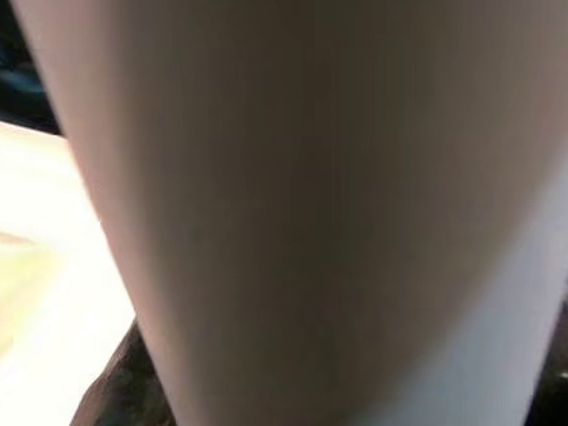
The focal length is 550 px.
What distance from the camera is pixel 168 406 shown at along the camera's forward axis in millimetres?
62

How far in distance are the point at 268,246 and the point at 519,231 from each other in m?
0.025

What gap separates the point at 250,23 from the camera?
42 millimetres

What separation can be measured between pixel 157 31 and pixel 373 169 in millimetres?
21

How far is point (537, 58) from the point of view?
47 mm

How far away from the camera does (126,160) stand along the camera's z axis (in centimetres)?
5.2

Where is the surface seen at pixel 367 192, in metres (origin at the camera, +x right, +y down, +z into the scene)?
(0.007, -0.002, 0.049)

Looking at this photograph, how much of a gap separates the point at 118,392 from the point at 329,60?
0.147ft

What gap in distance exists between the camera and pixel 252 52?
0.142 ft

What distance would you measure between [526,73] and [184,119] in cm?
3.0

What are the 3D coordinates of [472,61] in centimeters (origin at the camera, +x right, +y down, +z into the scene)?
(1.6, -1.3, 4.5)

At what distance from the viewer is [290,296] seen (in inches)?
2.12

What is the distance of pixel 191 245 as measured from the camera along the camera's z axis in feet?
0.176

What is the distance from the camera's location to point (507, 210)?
0.174 ft

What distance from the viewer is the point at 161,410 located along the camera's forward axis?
0.203ft

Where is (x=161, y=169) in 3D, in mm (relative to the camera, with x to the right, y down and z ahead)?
(-11, -4, 51)
